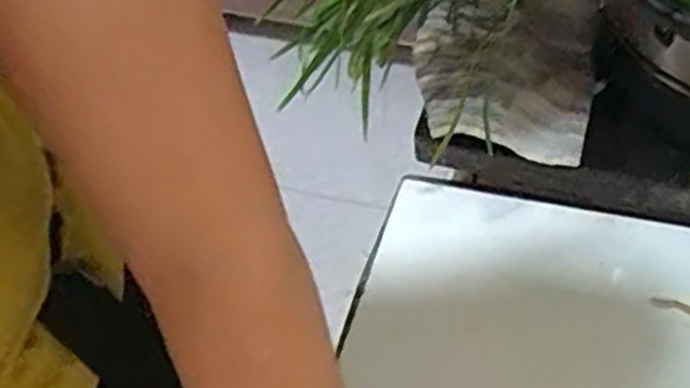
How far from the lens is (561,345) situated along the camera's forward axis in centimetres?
58.3

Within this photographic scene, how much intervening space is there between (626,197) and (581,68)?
0.386ft

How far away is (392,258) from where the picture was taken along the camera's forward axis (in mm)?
666

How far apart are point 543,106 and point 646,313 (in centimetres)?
19.0

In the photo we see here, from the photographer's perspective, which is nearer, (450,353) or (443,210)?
(450,353)

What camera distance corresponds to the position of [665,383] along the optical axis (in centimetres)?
54.7

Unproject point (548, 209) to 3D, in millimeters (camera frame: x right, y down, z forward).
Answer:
(177, 12, 668)

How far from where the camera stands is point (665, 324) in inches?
22.67

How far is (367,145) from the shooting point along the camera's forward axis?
28.35 inches

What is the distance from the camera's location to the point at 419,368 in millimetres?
587

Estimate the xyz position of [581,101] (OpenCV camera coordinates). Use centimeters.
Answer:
(19.7, -7.9, 64.0)

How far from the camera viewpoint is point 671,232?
0.63 metres

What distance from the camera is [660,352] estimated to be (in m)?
0.56

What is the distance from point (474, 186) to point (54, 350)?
0.39 meters

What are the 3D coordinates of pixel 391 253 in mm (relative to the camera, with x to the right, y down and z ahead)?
(41, 50, 669)

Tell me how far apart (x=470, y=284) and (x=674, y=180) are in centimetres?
18.5

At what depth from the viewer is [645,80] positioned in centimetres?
60.3

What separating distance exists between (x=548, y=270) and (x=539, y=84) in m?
0.16

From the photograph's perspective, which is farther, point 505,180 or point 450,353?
point 505,180

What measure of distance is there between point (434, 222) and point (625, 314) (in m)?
0.18
